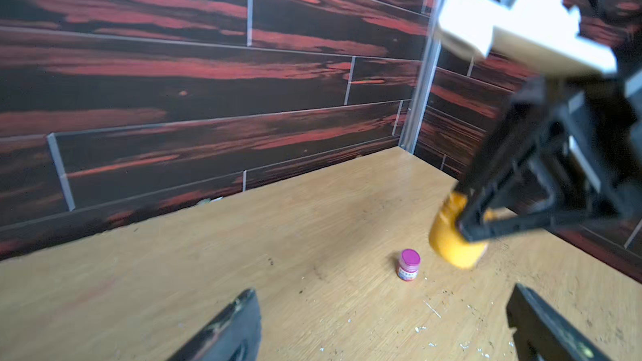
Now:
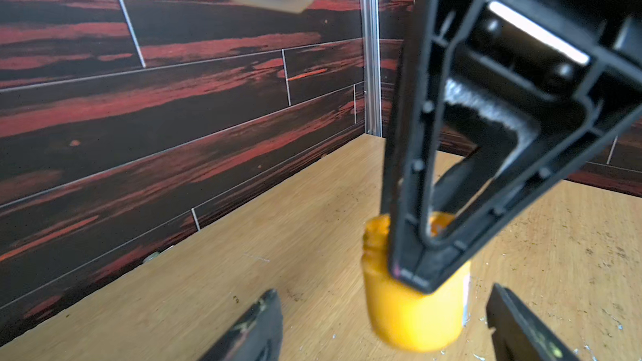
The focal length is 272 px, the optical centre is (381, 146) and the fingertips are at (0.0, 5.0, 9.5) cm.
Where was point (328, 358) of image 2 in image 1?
[342, 337]
